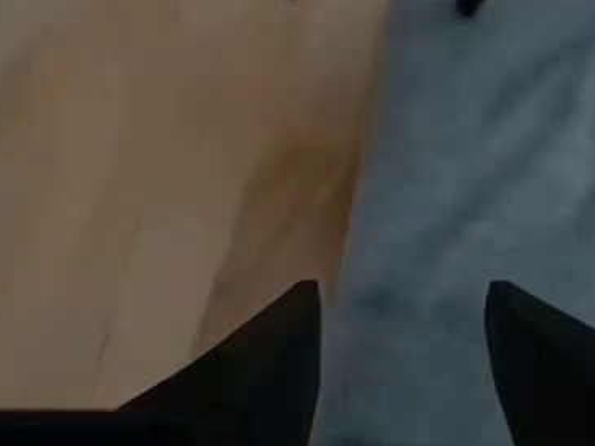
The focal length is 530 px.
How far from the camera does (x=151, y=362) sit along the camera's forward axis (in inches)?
6.40

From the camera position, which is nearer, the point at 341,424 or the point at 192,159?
the point at 341,424

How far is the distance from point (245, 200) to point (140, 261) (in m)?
0.04

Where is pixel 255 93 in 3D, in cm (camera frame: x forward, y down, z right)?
(19.5, -4.8, -1.5)

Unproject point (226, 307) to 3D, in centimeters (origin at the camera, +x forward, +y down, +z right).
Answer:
(16.8, 2.6, -2.2)

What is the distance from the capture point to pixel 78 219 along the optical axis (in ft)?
0.58

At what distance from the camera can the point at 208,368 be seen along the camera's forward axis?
2.79 inches

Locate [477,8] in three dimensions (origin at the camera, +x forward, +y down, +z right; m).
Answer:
(0.164, -0.069, 0.058)

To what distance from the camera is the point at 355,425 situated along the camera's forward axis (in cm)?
14.4

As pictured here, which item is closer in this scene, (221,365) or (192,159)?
(221,365)

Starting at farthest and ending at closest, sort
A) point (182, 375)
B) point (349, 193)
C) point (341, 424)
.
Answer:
point (349, 193) > point (341, 424) > point (182, 375)

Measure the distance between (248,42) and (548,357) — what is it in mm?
165

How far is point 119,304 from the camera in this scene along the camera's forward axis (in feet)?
0.55

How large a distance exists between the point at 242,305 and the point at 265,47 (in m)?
0.10

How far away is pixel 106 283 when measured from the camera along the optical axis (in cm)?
17.0

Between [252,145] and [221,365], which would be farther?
[252,145]

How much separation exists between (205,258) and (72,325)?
4.3 centimetres

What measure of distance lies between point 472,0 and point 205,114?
0.323 feet

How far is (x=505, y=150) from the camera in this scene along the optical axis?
160 millimetres

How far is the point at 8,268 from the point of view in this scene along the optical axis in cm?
17.2

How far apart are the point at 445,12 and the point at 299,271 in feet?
0.33

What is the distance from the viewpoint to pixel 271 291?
0.17m

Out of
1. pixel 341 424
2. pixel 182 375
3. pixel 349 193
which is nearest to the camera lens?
pixel 182 375
